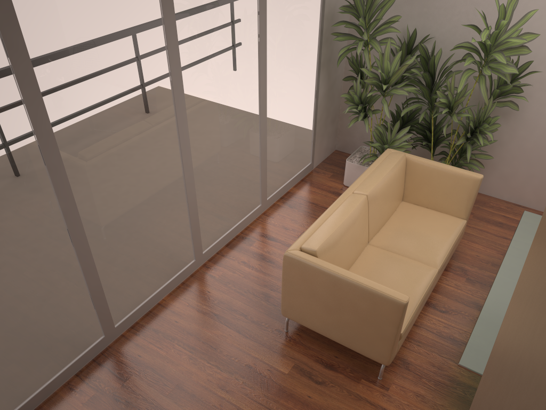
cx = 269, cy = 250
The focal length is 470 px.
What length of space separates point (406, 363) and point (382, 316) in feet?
2.25

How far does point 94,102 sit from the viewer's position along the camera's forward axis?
266 centimetres

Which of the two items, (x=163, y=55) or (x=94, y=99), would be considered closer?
(x=94, y=99)

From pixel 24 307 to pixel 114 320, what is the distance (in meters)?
0.80

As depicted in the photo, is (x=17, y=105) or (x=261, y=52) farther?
(x=261, y=52)

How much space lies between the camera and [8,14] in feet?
6.92

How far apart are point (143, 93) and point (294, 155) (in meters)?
2.30

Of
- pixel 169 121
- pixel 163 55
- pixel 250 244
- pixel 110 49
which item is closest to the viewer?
pixel 110 49

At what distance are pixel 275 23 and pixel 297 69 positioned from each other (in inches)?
24.3

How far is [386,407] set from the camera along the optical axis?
124 inches

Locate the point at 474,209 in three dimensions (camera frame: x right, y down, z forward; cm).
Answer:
(214, -43, 492)

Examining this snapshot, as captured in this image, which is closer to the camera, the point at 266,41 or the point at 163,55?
the point at 163,55

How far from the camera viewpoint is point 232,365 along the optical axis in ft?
11.2

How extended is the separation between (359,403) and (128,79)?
254cm

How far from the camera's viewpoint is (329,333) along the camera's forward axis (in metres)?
3.35

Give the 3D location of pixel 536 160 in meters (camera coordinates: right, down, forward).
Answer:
(2.65, -0.89, 4.66)

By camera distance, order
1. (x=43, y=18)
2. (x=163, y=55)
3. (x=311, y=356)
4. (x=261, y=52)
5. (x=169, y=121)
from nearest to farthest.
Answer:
(x=43, y=18), (x=163, y=55), (x=169, y=121), (x=311, y=356), (x=261, y=52)

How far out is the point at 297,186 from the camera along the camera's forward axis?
5254 millimetres

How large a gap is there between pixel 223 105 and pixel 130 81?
98 centimetres

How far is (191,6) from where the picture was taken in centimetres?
301

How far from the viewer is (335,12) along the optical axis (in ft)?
15.2

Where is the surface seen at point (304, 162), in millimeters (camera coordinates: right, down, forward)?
(394, -991, 5264)

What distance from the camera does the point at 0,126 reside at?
227 centimetres
